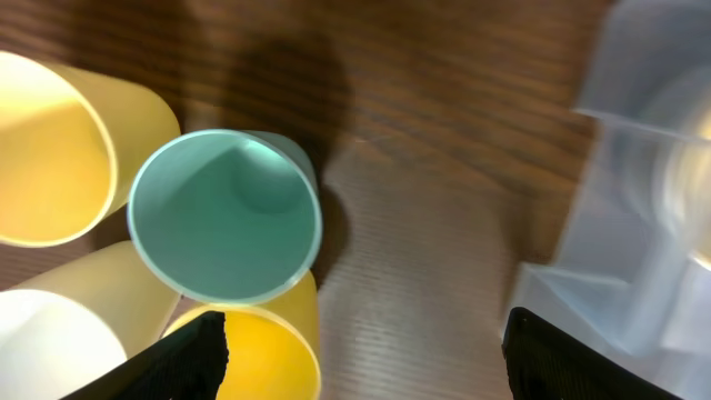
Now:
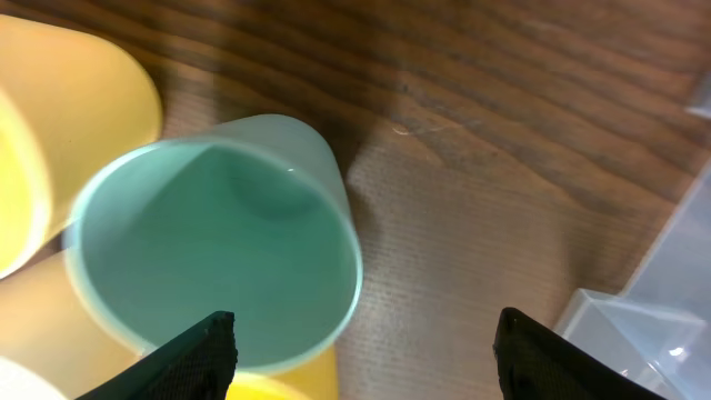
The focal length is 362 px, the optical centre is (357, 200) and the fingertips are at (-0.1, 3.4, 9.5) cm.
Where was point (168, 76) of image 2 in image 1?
[186, 111]
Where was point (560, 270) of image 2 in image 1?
[501, 247]
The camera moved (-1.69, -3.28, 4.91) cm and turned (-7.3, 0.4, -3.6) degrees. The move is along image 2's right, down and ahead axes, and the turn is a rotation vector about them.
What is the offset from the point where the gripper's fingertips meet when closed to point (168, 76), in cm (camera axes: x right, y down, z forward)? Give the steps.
Match in image 1: (186, 111)
Lens distortion: small
Corrected for the turn = (186, 111) rotated by (7.3, -0.4, 3.6) degrees = (183, 48)
Shift in y = 48 - 76 = -28 px
Pixels from centre = 48 - 200 = -152 px
Depth = (focal length * move down - pixels from centre * move ahead) / shift = (362 * (-3.28) - (-152) * 4.91) / (-28) = (-1187.36 - (-746.32)) / (-28) = -441.04 / (-28) = 15.8 cm
Right of the camera = (x - centre x) * depth / focal length = (168 - 357) * 15.8 / 362 = -8.2 cm
Down from the camera = (y - centre y) * depth / focal length = (76 - 200) * 15.8 / 362 = -5.4 cm
Offset = (right, down, depth) - fingertips = (-8.2, -5.4, 15.8) - (-0.1, 3.4, 9.5) = (-8.1, -8.8, 6.3) cm
Is that point where the fingertips would close? no
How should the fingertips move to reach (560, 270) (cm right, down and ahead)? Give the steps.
Match in image 1: (501, 247)
Lens distortion: small
Corrected for the turn = (501, 247) rotated by (7.3, -0.4, 3.6) degrees = (495, 209)
Shift in x = 495 - 560 = -65 px
Pixels from centre = 495 - 357 = 138 px
Depth = (focal length * move right - pixels from centre * move ahead) / shift = (362 * (-1.69) - 138 * 4.91) / (-65) = (-611.78 - 677.58) / (-65) = -1289.36 / (-65) = 19.8 cm
Right of the camera = (x - centre x) * depth / focal length = (560 - 357) * 19.8 / 362 = 11.1 cm
Down from the camera = (y - centre y) * depth / focal length = (270 - 200) * 19.8 / 362 = 3.8 cm
Offset = (right, down, depth) - fingertips = (11.1, 3.8, 19.8) - (-0.1, 3.4, 9.5) = (11.2, 0.4, 10.3) cm
Is that point where the fingertips would close? no
